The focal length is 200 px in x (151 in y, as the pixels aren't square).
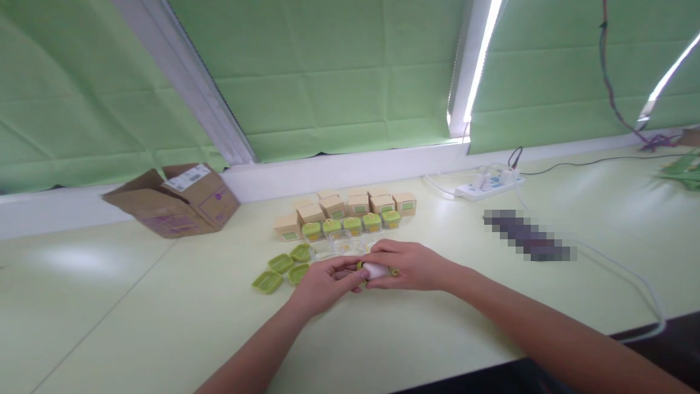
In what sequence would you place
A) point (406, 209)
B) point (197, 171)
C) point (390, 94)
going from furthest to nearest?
point (390, 94) → point (197, 171) → point (406, 209)

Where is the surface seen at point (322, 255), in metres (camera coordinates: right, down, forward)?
(-0.059, 0.170, 0.436)

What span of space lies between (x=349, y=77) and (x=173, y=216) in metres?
0.69

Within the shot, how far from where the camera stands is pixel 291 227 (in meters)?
0.46

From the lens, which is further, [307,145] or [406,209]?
[307,145]

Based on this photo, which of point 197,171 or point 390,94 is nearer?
point 197,171

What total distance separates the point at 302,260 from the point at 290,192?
0.52 m

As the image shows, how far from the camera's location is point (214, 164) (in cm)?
73.4

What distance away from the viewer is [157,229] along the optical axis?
54.0cm

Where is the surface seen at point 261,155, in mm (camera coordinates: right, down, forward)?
(-318, -199, 741)

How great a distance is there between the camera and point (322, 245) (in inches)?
17.53

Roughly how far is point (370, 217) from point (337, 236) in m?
0.10

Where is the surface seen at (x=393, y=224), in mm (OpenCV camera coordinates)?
(104, 86, 465)

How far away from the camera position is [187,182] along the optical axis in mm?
533

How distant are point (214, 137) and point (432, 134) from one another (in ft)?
2.37

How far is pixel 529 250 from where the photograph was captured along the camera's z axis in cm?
35.5

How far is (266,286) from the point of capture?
1.213ft

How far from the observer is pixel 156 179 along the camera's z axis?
1.624 ft

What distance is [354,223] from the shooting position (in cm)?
45.7

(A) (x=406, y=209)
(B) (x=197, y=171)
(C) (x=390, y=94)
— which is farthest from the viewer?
(C) (x=390, y=94)

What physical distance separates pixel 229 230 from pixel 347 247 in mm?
356

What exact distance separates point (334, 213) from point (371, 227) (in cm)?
12.3
